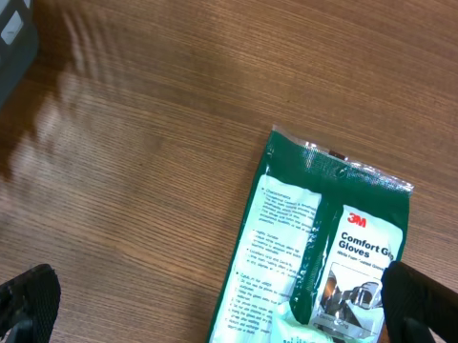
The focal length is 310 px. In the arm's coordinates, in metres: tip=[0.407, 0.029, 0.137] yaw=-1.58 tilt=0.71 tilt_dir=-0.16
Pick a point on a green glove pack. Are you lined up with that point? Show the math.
Green glove pack: at (322, 236)
Spot straight below the gripper: (194, 261)
Error right in the picture ≈ 0.099 m
Error up in the picture ≈ 0.020 m
Picture right, in the arm's axes = (cos(yaw), sin(yaw)) = (cos(-1.58), sin(-1.58)) = (-0.009, -1.000)
Picture up, in the arm's axes = (-sin(yaw), cos(yaw)) = (1.000, -0.009)
Move = error right × picture right + error up × picture up = 0.099 × (-0.009, -1.000) + 0.020 × (1.000, -0.009) = (0.019, -0.099) m
New position = tip + move = (0.407, 0.029) + (0.019, -0.099) = (0.426, -0.070) m
Length of the move = √(0.019² + (-0.099)²) = 0.101 m
Lined up (within 0.02 m)? 0.101 ≥ 0.02, so no
